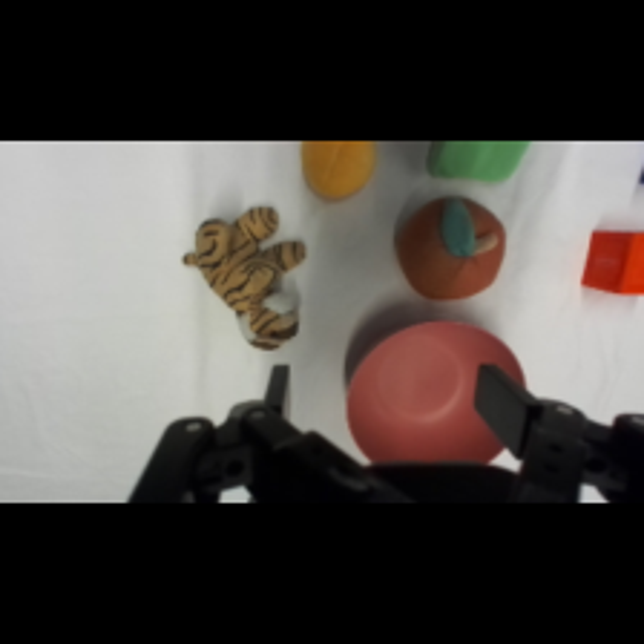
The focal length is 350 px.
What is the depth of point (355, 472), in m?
0.077
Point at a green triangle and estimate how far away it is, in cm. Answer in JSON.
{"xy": [475, 159], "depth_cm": 31.1}
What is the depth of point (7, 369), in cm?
40.8
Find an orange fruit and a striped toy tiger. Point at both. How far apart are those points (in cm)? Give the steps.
Orange fruit: pixel (337, 168), depth ≈ 29.1 cm
Striped toy tiger: pixel (248, 274), depth ≈ 30.6 cm
Offset in the image plane ≈ 11.7 cm
Depth offset = 30.6 − 29.1 = 1.5 cm
Straight-line distance = √(offset in the image plane² + depth offset²) = √(11.7² + 1.5²) = 11.8 cm
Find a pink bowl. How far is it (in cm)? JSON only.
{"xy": [418, 424], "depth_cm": 41.4}
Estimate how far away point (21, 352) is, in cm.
40.2
